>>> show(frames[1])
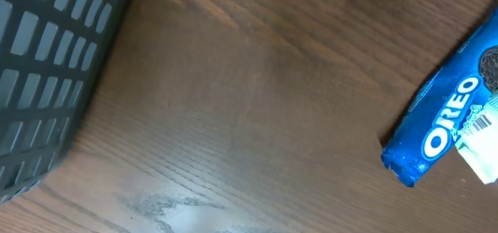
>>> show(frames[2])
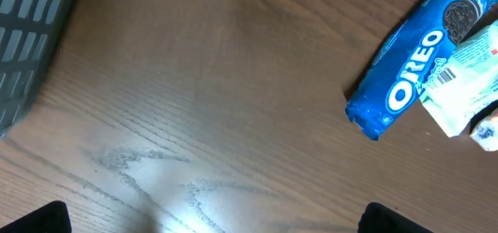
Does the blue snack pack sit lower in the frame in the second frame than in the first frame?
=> No.
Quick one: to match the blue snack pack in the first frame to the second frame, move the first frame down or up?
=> Up.
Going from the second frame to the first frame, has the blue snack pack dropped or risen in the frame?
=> Dropped.
